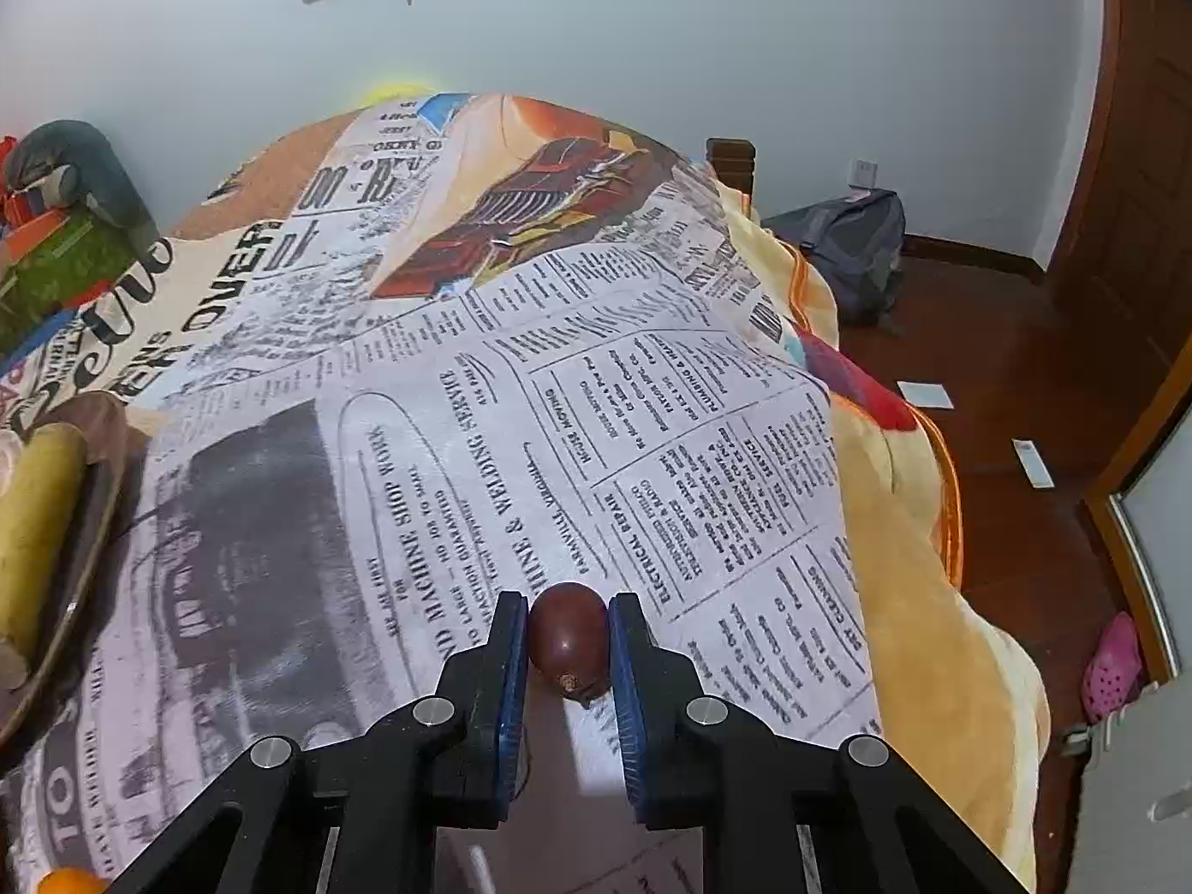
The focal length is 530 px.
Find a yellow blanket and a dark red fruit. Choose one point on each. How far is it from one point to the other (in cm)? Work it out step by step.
Yellow blanket: pixel (920, 601), depth ≈ 13.8 cm
Dark red fruit: pixel (569, 640), depth ≈ 11.2 cm
Offset across the image ≈ 11.3 cm
Depth offset = 13.8 - 11.2 = 2.6 cm
Total distance = √(offset across the image² + depth offset²) = √(11.3² + 2.6²) = 11.6 cm
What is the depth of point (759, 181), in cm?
121.8
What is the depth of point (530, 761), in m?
0.112
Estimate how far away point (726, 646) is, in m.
0.126
